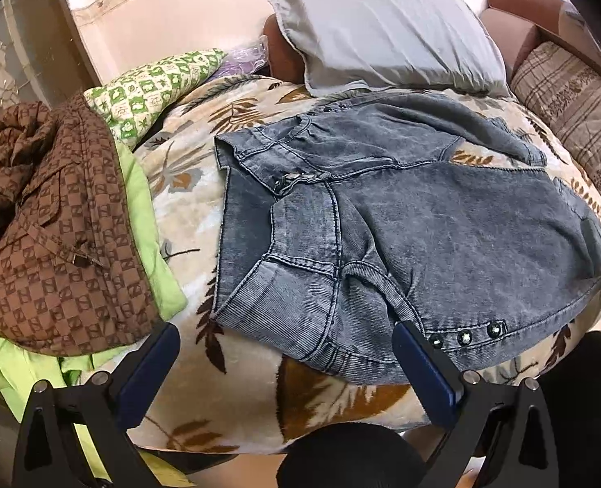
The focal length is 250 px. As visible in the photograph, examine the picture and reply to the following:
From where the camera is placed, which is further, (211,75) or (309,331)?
(211,75)

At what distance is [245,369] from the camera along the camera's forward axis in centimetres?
17.4

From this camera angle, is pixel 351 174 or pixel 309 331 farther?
pixel 351 174

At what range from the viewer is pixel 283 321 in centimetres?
15.1

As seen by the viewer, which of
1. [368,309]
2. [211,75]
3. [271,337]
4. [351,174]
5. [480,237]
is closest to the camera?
[271,337]

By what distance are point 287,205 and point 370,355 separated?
0.15 m

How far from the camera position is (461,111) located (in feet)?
1.06

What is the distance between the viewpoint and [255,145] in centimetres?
33.5

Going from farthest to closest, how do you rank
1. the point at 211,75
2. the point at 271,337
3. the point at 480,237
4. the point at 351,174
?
the point at 211,75 → the point at 351,174 → the point at 480,237 → the point at 271,337

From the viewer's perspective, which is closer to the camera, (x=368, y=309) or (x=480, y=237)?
(x=368, y=309)

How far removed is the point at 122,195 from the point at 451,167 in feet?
1.24

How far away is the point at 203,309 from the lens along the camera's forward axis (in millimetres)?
202

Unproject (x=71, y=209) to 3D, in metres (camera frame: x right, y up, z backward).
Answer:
(-0.224, 0.037, -0.170)

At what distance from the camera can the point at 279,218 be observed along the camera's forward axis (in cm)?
23.6

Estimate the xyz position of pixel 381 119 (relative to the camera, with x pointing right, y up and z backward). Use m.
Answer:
(0.137, 0.208, -0.369)

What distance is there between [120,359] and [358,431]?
0.23 m

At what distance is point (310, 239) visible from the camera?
0.22 m

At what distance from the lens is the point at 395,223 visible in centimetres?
21.6

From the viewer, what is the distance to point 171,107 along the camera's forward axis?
1.622 feet

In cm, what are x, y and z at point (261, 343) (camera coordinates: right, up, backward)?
(-2.9, -7.8, -18.3)

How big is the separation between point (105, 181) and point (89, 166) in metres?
0.03

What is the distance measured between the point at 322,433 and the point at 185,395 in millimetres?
117

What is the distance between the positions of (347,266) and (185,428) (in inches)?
7.67
